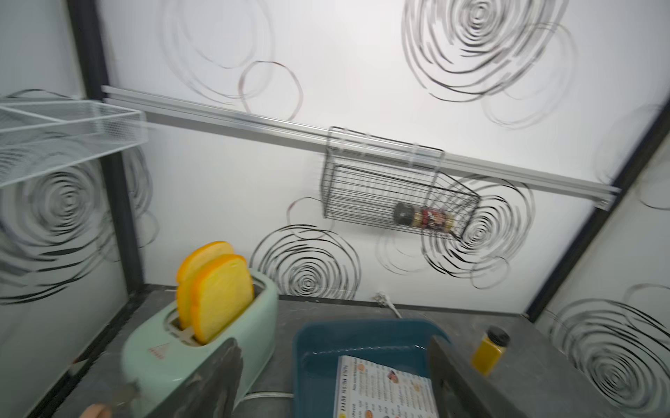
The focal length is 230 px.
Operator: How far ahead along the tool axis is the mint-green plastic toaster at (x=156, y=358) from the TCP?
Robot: 11.8cm
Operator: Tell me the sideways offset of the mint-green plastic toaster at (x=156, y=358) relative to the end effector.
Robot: left: 21.8cm
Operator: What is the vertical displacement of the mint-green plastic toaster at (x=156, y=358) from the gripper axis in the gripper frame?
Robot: down: 19.3cm
